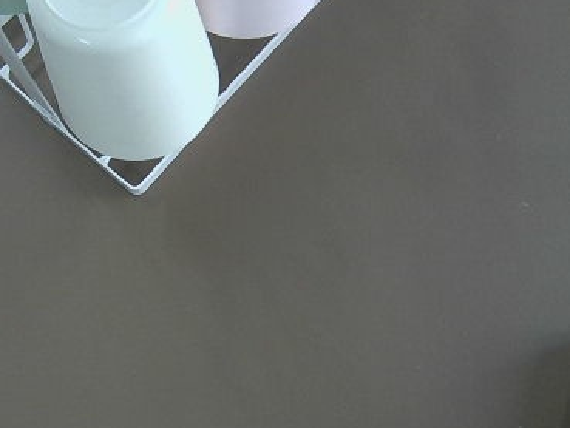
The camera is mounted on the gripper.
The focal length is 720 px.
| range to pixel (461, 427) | 0.40m |
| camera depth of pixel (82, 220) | 0.40m |
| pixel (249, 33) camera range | 0.34m |
